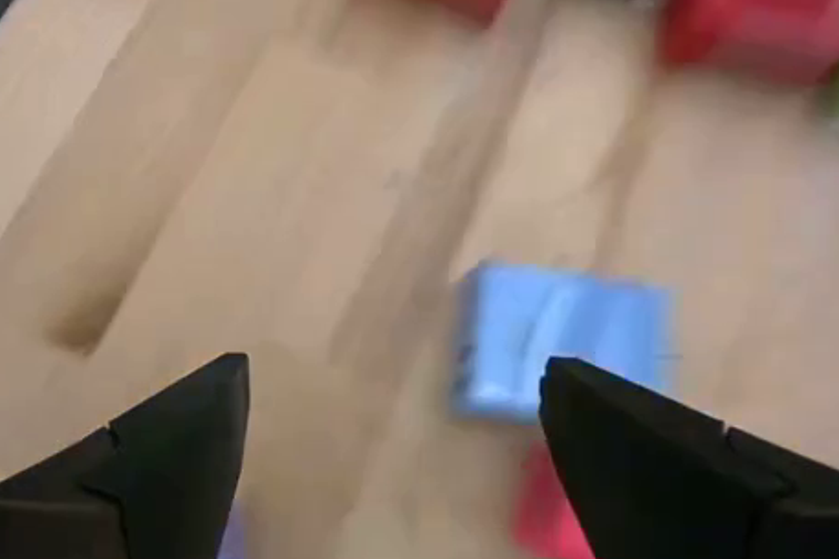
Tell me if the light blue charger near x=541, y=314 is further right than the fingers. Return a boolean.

true

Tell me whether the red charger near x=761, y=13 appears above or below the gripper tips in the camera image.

above

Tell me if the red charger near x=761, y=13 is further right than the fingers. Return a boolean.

true

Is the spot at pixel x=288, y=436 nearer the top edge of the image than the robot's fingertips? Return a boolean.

false

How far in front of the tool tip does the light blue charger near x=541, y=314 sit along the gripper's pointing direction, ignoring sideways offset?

5.8 centimeters

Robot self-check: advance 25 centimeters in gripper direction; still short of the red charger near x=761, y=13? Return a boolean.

false

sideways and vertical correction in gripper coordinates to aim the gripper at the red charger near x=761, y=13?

13.2 centimeters to the right; 6.9 centimeters up

